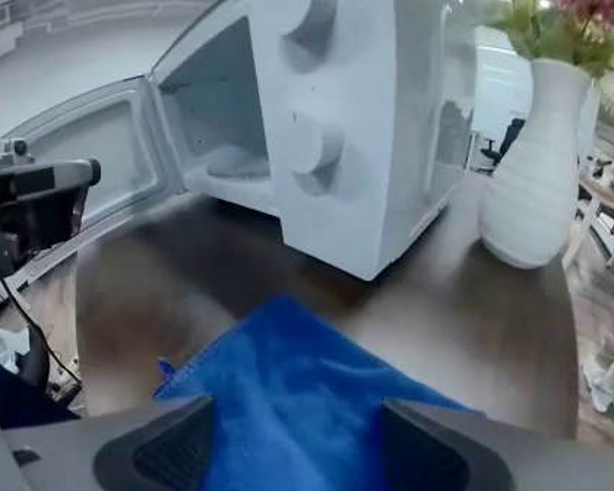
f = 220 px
Question: For this image, is the spot at pixel 474,380 less than 4 cm away from the camera? (yes/no)
Answer: no

Question: Can the camera see the blue cloth right now? (yes/no)
Answer: yes

Question: whats closer to the camera the spot at pixel 297,100 or the spot at pixel 258,225
Answer: spot at pixel 297,100

